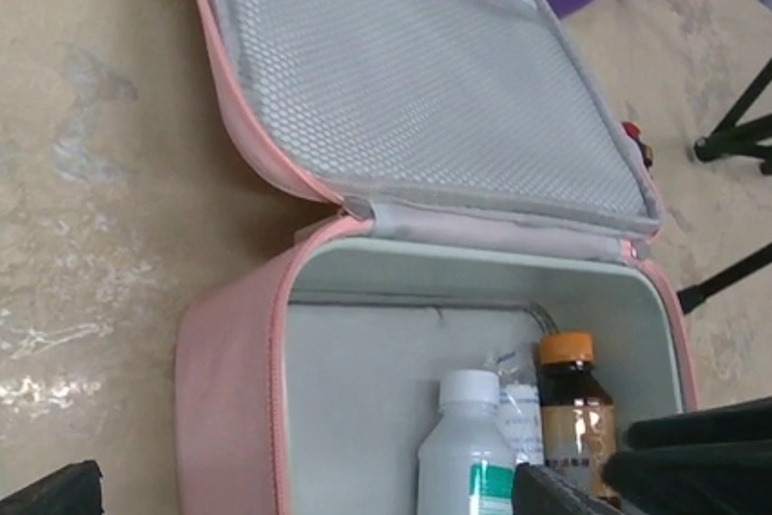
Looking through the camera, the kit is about 30 centimeters away.
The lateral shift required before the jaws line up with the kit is 3 centimeters to the right.
